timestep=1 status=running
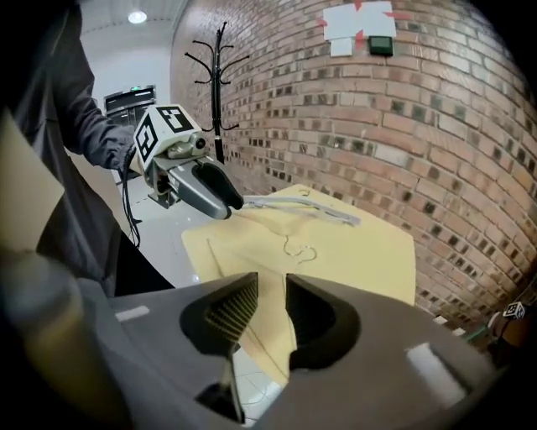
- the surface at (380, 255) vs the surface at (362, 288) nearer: The surface at (362, 288)
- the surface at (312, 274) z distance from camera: 26 centimetres
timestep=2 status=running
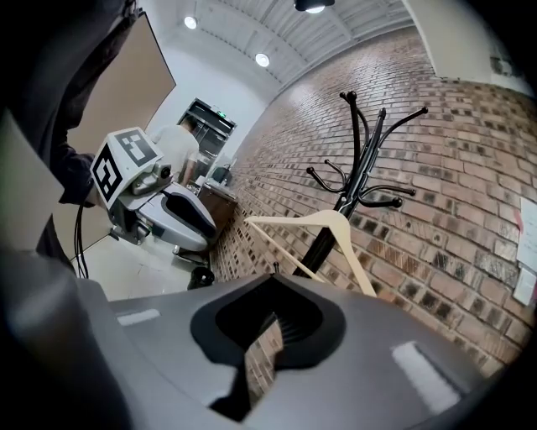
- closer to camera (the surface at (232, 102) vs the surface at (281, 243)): The surface at (281, 243)
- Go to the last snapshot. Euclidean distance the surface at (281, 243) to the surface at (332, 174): 50 centimetres
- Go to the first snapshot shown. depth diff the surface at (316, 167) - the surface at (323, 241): 24 centimetres
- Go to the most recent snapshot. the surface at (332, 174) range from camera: 66 centimetres
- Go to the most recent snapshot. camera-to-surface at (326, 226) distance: 28 centimetres
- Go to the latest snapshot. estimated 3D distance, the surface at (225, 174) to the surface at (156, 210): 258 centimetres
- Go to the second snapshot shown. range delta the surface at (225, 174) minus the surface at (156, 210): 234 centimetres
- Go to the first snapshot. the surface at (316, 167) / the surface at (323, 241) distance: 39 centimetres
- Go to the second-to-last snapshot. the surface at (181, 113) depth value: 14 centimetres
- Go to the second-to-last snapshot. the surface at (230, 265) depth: 27 centimetres
